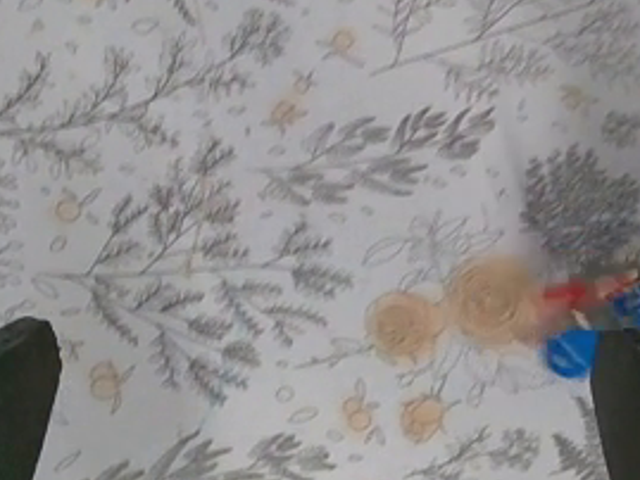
how far away is the surface at 334,345 from the camera in this shot

0.372m or so.

How far back from the lens is the surface at 98,74?

The depth is 0.370m.

Is the surface at 136,321 more than 0.5m from where the picture was taken?

Nope.

So how far away from us is the surface at 453,217 in this picture?

Approximately 0.391m.

